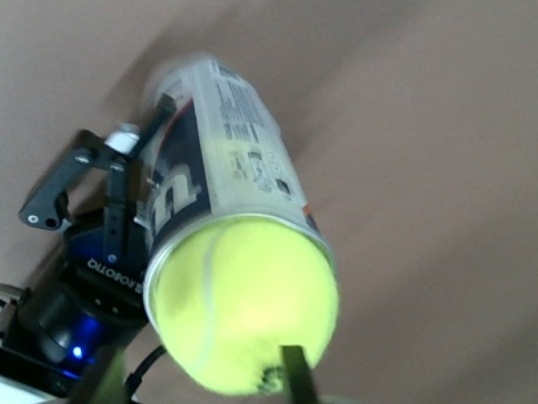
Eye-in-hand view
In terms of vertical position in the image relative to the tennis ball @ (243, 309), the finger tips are further down.
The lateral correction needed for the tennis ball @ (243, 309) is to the right.
